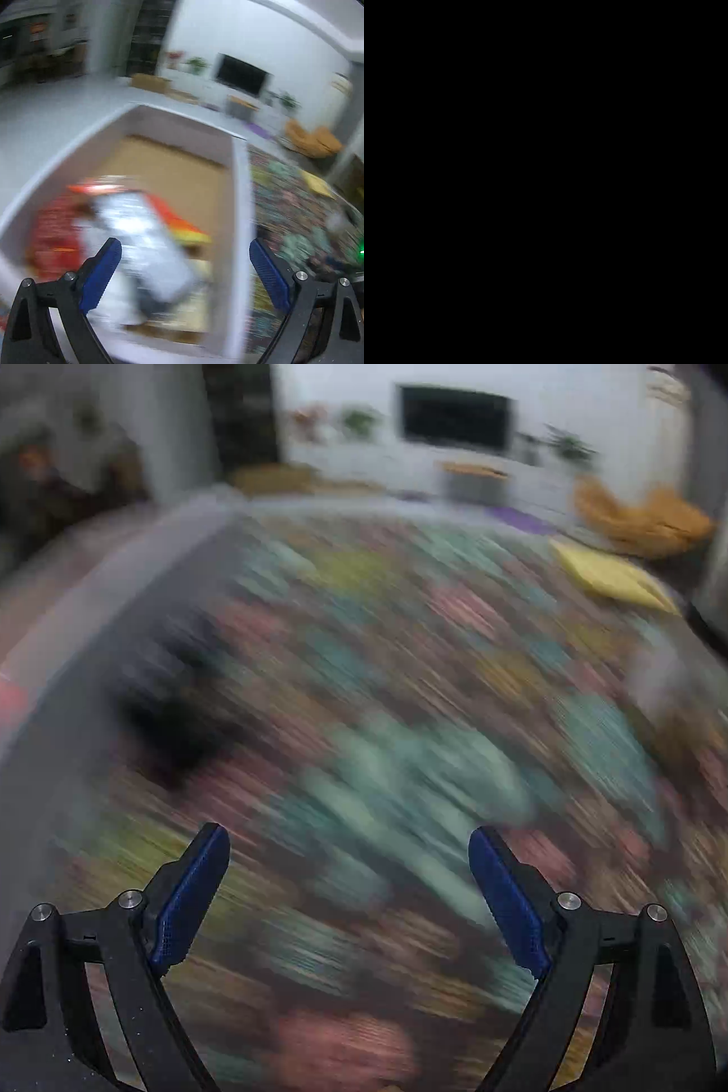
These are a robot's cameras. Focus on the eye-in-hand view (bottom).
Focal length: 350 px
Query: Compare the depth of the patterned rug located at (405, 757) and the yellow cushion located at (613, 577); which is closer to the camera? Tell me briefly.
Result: The patterned rug is the nearer one.
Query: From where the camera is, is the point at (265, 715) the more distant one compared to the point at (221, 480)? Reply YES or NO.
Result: NO
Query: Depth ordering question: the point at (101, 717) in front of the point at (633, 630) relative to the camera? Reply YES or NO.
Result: YES
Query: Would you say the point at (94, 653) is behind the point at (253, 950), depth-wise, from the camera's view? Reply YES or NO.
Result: YES
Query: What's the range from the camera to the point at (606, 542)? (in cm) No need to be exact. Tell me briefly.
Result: Around 162 centimetres.
